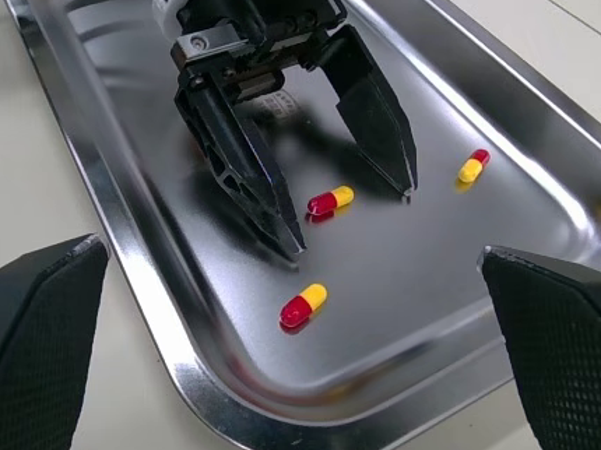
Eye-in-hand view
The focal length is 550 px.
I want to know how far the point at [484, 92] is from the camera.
It's 0.271 m away.
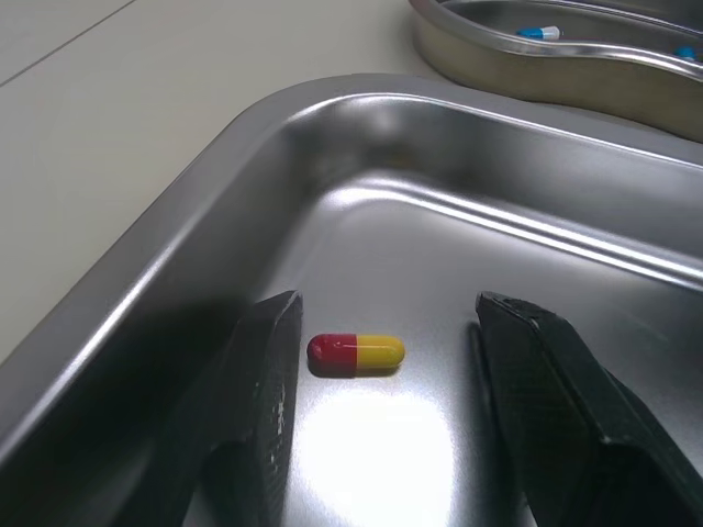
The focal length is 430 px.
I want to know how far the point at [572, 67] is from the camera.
It's 0.144 m away.
